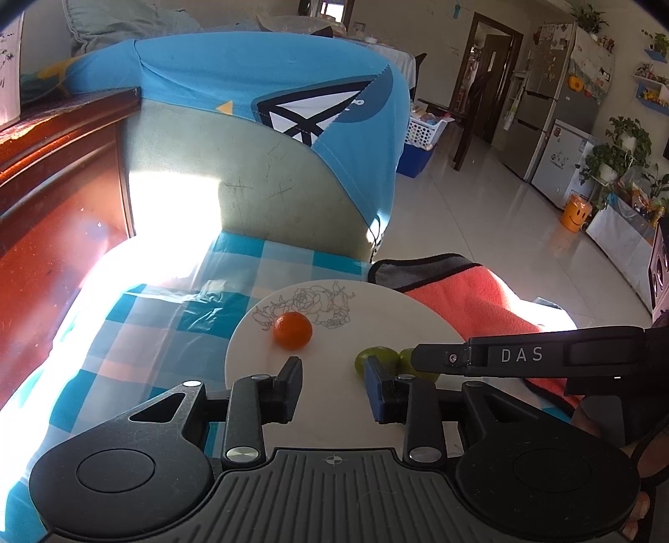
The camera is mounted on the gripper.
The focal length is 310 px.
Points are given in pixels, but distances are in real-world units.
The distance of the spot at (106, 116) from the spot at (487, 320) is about 425 mm.
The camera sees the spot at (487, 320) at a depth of 289 mm.
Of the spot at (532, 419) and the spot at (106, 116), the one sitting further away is the spot at (106, 116).
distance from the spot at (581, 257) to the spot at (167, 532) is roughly 2227 mm
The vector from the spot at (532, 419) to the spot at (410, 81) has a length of 2512 mm.
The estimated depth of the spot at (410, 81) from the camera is 1932 mm.
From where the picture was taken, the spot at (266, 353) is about 231 mm away.
